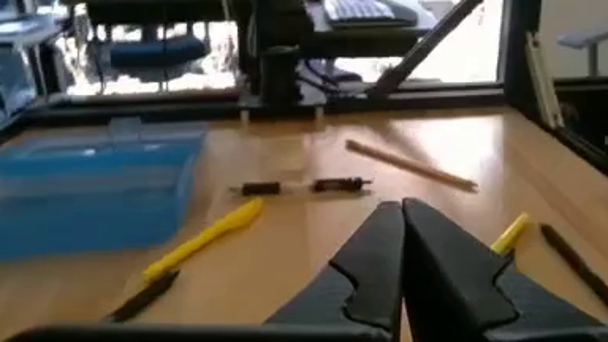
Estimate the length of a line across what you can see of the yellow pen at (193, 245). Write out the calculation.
Physical span: about 12.3 cm
Endpoints: (145, 274), (261, 205)
Span in the image = sqrt((261 - 145)^2 + (274 - 205)^2) = 135 px
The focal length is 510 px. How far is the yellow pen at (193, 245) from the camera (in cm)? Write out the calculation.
Distance from the camera = focal length * physical span / span in the image = 510 * 12.3 / 135 = 46.5 cm
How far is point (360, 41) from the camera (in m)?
1.03
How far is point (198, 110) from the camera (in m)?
0.75
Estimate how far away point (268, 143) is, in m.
0.66
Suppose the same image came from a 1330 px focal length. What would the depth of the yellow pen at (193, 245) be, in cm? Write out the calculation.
Distance from the camera = focal length * physical span / span in the image = 1330 * 12.3 / 135 = 121.2 cm
